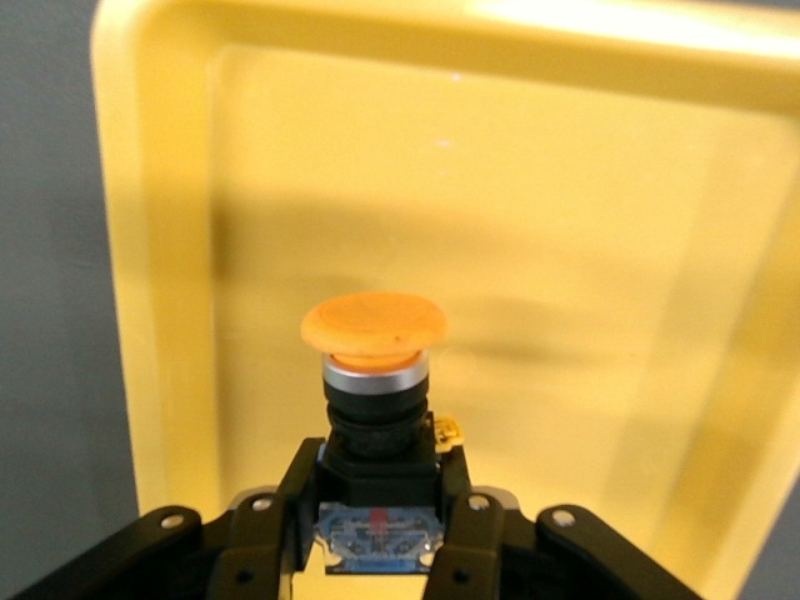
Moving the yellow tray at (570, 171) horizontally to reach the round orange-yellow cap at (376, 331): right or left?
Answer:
left
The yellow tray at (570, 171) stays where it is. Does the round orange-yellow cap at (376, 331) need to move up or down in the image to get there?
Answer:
up
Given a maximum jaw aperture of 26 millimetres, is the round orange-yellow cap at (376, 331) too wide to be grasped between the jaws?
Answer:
yes
